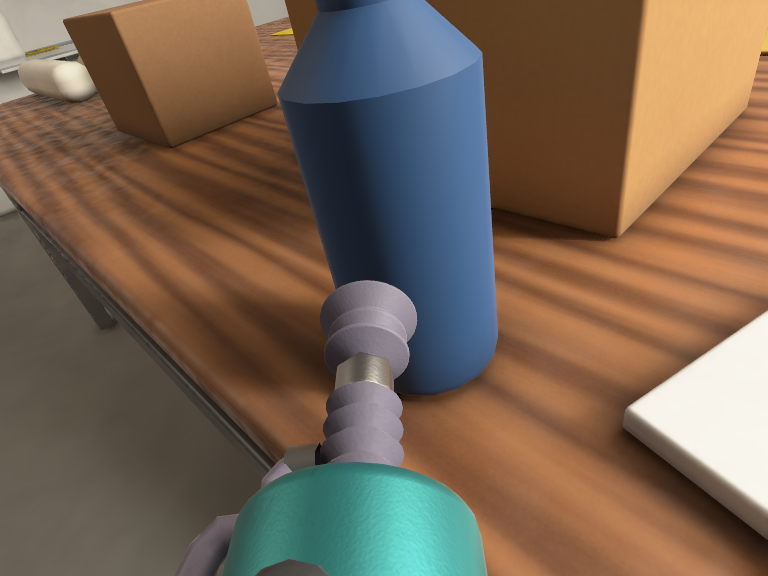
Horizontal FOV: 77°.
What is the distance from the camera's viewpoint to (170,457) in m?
1.382

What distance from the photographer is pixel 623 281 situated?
0.331m

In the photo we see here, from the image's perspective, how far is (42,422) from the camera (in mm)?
1596

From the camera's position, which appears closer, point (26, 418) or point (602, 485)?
point (602, 485)

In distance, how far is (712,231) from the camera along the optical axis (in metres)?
0.358

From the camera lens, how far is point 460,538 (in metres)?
0.066

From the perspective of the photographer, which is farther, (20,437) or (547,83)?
(20,437)

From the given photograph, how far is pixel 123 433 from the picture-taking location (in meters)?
1.490

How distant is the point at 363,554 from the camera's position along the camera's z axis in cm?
5.8

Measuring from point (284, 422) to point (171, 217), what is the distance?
37.3 cm

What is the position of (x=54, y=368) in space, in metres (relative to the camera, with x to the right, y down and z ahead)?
(-1.241, 0.303, 1.823)

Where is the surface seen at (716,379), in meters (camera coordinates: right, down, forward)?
(0.163, 0.045, 0.237)

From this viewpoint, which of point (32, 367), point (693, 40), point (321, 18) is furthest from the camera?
point (32, 367)

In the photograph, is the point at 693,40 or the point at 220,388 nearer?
the point at 220,388

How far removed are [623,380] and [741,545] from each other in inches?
3.56

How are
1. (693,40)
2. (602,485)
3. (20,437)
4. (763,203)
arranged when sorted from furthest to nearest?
(20,437)
(763,203)
(693,40)
(602,485)

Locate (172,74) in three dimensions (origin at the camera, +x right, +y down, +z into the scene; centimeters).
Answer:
(-33.1, -33.4, 75.8)

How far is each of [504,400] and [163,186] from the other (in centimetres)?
56.8

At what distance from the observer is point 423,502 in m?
0.066

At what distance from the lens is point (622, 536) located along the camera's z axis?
0.203 meters

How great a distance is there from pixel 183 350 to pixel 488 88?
0.308 m

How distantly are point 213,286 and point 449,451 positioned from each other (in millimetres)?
266
